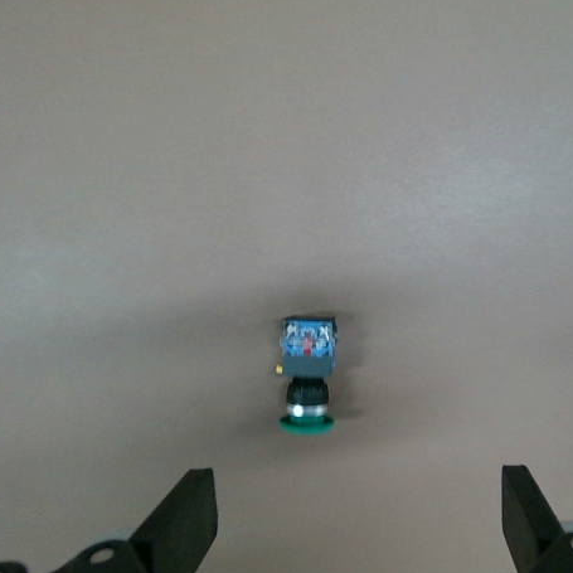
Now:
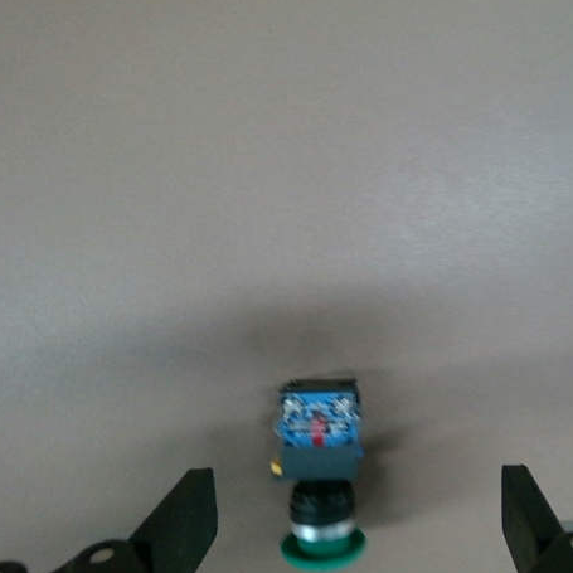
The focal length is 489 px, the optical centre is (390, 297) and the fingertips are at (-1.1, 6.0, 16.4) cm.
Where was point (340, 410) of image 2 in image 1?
[323, 333]
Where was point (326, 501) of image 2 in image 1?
[310, 391]
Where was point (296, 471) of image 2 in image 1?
[292, 371]
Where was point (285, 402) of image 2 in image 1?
[288, 326]
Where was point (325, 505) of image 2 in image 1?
[309, 393]
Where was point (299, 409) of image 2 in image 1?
[296, 331]
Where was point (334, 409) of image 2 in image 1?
[319, 333]
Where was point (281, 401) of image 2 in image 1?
[285, 325]
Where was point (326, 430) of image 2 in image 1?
[313, 345]
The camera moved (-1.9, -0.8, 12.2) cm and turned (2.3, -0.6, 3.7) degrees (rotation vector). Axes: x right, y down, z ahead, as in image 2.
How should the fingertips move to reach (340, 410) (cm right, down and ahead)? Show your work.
In image 1: (323, 333)
Lens distortion: small
Without the rotation = (323, 333) rotated by (-2.3, 0.6, -3.7) degrees = (331, 357)
Parallax in y = 357 − 410 = -53 px
Pixels from centre = 357 − 297 = 60 px
Depth = (focal length × move down − pixels from centre × move ahead) / parallax = (489 × (-0.8) − 60 × 12.2) / (-53) = (-391.2 − 732) / (-53) = -1123.2 / (-53) = 21.2 cm
Right of the camera = (x − centre x) × depth / focal length = (340 − 390) × 21.2 / 489 = -2.2 cm
Down from the camera = (y − centre y) × depth / focal length = (410 − 297) × 21.2 / 489 = 4.9 cm
Offset = (right, down, depth) − fingertips = (-2.2, 4.9, 21.2) − (-1.1, 6.0, 16.4) = (-1.1, -1.1, 4.8) cm
Between the fingers? no
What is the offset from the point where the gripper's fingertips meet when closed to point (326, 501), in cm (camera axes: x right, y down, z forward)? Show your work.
In image 1: (310, 391)
Lens distortion: small
Without the rotation = (310, 391) rotated by (-2.3, 0.6, -3.7) degrees = (321, 416)
Parallax in y = 416 − 501 = -85 px
Pixels from centre = 416 − 297 = 119 px
Depth = (focal length × move down − pixels from centre × move ahead) / parallax = (489 × (-0.8) − 119 × 12.2) / (-85) = (-391.2 − 1451.8) / (-85) = -1843 / (-85) = 21.7 cm
Right of the camera = (x − centre x) × depth / focal length = (326 − 390) × 21.7 / 489 = -2.8 cm
Down from the camera = (y − centre y) × depth / focal length = (501 − 297) × 21.7 / 489 = 9.1 cm
Offset = (right, down, depth) − fingertips = (-2.8, 9.1, 21.7) − (-1.1, 6.0, 16.4) = (-1.7, 3.1, 5.3) cm
Between the fingers? no
